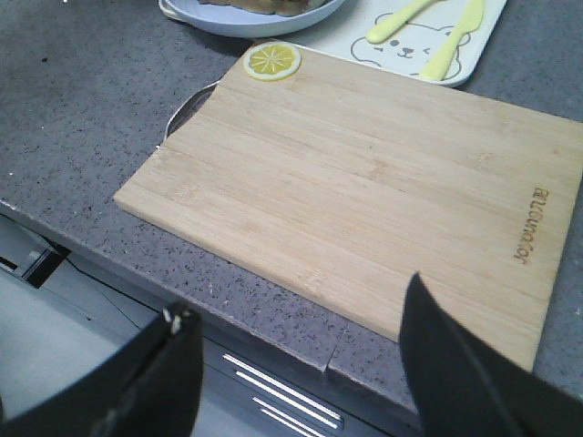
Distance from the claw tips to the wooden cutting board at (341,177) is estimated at 10 in.
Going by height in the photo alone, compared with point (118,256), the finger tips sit lower.
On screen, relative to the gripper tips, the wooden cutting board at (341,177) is higher.
